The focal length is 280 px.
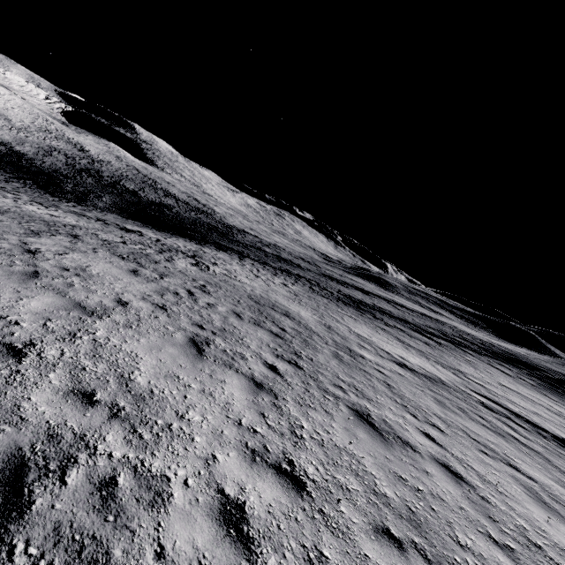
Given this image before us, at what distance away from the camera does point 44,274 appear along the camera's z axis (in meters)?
6.90

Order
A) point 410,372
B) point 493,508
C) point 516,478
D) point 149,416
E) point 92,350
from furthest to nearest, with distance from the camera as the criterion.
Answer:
point 410,372
point 516,478
point 493,508
point 92,350
point 149,416

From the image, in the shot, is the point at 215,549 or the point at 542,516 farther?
the point at 542,516

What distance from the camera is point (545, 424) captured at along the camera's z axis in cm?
1413

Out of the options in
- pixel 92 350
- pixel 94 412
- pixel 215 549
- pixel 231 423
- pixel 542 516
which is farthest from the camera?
pixel 542 516

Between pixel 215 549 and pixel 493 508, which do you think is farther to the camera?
pixel 493 508

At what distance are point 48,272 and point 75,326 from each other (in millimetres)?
3141

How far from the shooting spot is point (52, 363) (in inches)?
156

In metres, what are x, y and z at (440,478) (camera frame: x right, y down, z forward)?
(2.89, 3.61, 5.19)

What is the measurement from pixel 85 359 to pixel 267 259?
146 ft

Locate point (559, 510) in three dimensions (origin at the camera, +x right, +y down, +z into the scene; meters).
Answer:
(5.90, 4.86, 6.02)

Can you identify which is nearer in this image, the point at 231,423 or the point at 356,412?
the point at 231,423

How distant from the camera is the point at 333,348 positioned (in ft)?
37.6

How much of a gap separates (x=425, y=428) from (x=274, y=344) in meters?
4.60

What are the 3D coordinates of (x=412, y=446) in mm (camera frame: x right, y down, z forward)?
(2758, 3469, 5984)

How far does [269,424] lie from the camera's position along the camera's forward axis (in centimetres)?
466

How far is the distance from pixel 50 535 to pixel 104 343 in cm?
327

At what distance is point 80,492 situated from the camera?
98.7 inches

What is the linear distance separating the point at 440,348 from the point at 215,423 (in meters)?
24.5

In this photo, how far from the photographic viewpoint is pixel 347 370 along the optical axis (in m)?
9.30

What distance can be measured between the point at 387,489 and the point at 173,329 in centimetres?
529

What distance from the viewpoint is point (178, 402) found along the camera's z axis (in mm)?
4246

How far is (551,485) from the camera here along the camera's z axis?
7227 mm
